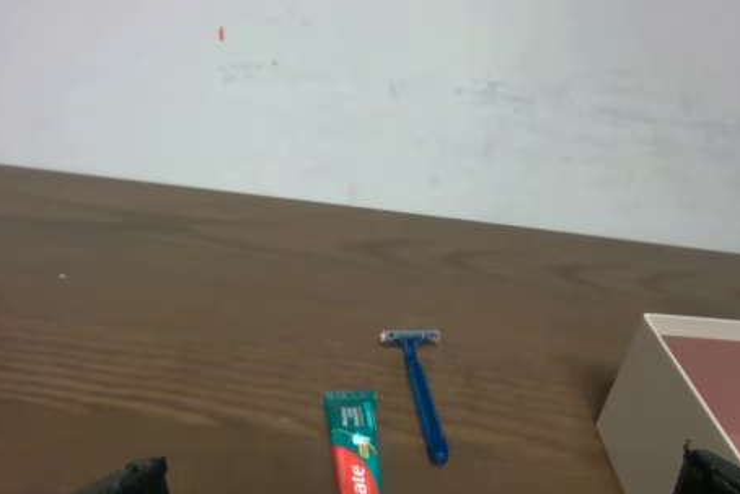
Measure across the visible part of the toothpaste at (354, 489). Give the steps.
True span ~ 2.2 cm
Opposite edges: (339, 491), (381, 487)
Span in the image = sqrt((381 - 339)**2 + (491 - 487)**2) = 42 px
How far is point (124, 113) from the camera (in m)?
0.566
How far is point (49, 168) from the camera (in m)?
0.602
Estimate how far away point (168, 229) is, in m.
0.517
